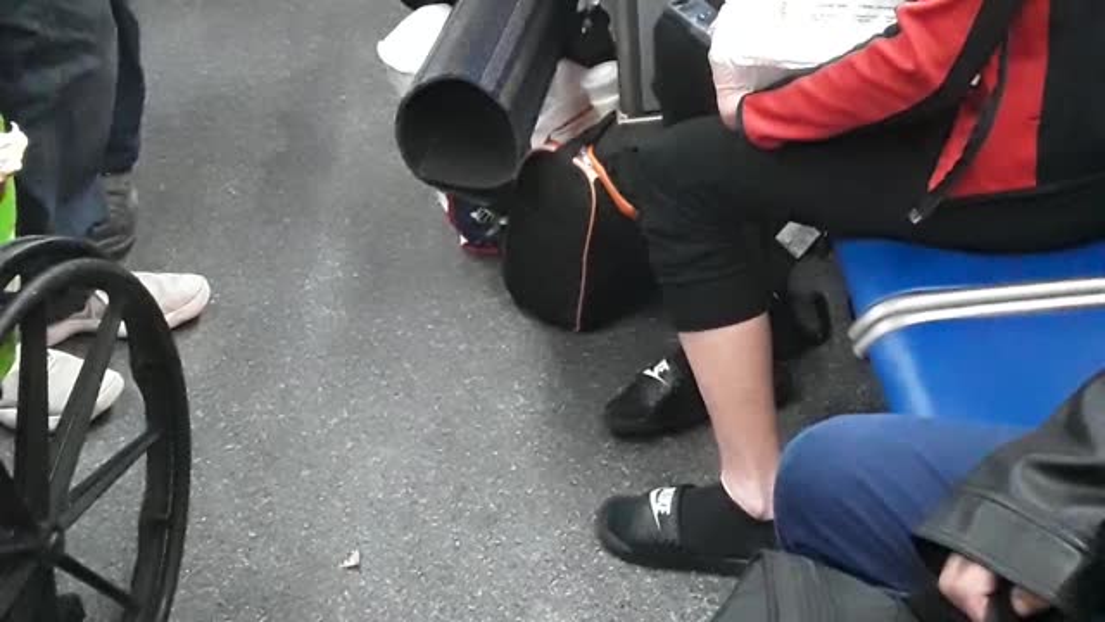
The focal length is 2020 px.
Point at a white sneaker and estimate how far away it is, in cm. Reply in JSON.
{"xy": [164, 292], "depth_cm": 331.2}
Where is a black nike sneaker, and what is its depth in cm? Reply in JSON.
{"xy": [669, 399], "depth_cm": 301.9}
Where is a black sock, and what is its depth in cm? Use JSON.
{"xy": [720, 524], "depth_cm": 280.8}
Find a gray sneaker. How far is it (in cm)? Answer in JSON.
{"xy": [116, 216], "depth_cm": 350.0}
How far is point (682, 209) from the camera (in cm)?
265.4
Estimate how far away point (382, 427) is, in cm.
309.9
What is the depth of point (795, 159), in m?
2.580
